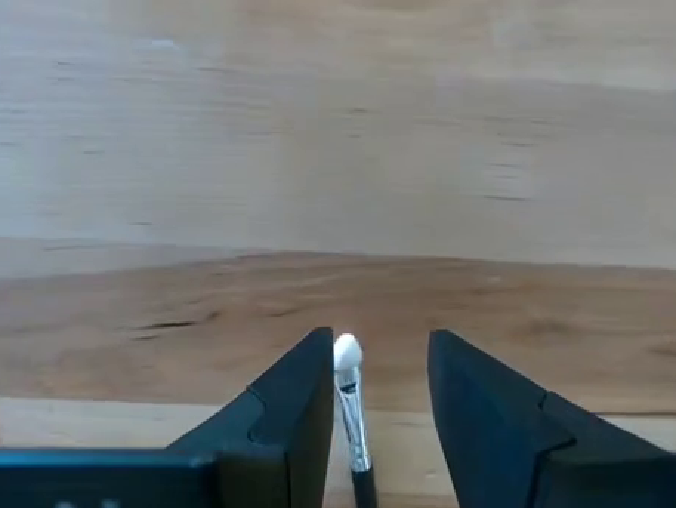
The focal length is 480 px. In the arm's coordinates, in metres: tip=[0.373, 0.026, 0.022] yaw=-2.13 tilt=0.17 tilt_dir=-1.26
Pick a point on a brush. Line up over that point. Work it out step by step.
Brush: at (346, 348)
Spot straight below the gripper: (375, 327)
Offset right in the image ≈ -0.008 m
Offset up in the image ≈ -0.006 m
Image right, in the arm's axes = (cos(yaw), sin(yaw)) = (cos(-2.13), sin(-2.13)) = (-0.531, -0.848)
Image up, in the arm's axes = (-sin(yaw), cos(yaw)) = (0.848, -0.531)
Move = offset right * image right + offset up * image up = -0.008 * (-0.531, -0.848) + (-0.006) * (0.848, -0.531) = (-0.001, 0.010) m
Target = tip + move = (0.373, 0.026) + (-0.001, 0.010) = (0.372, 0.036) m
Distance to move = sqrt((-0.001)^2 + 0.010^2) = 0.010 m
Lined up already (within 0.02 m)? 0.010 < 0.02, so yes
